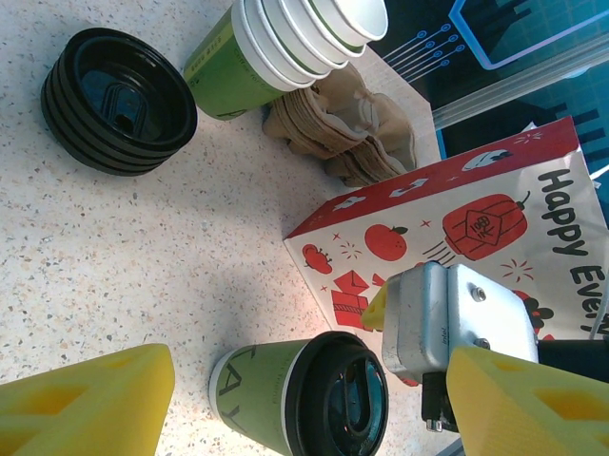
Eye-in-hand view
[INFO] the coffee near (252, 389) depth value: 24.5 cm
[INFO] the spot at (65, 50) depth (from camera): 21.4 cm
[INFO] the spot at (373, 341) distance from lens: 40.0 cm
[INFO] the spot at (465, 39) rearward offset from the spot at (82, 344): 47.7 cm
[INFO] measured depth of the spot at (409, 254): 32.7 cm
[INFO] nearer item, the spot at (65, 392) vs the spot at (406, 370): the spot at (65, 392)
